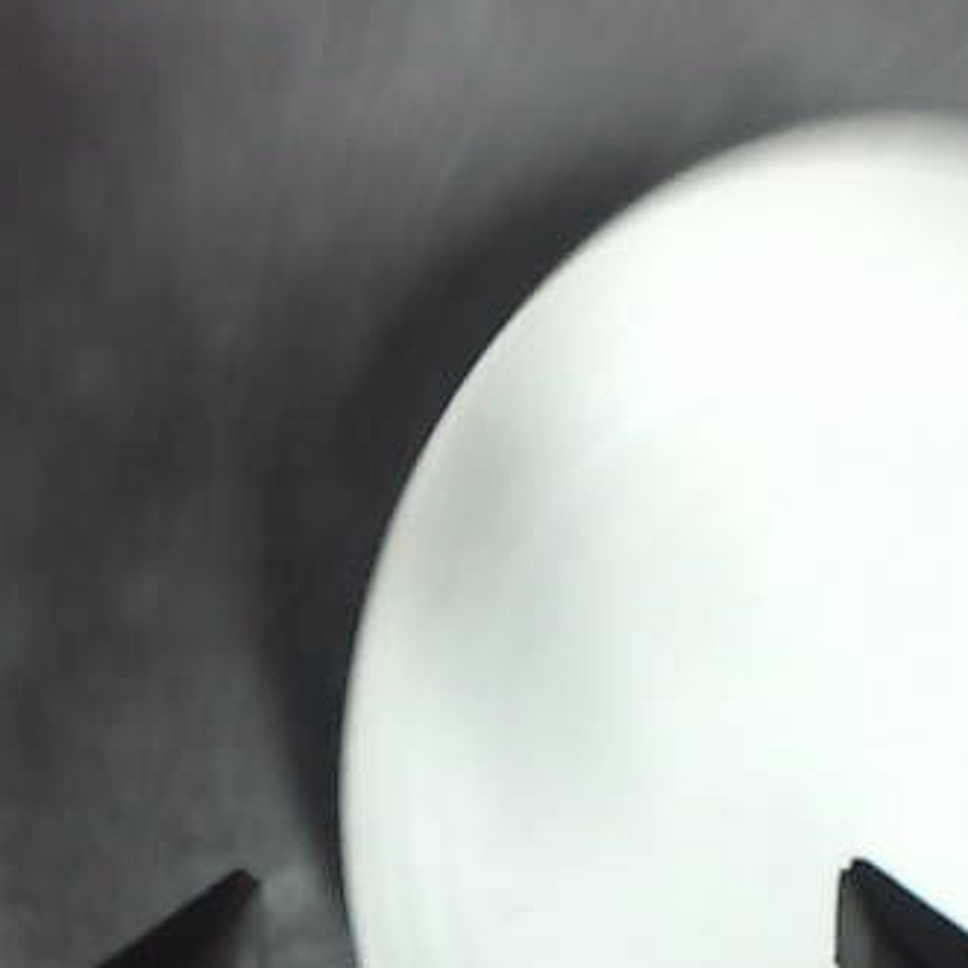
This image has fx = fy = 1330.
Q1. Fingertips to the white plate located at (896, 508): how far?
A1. Approx. 145 mm.

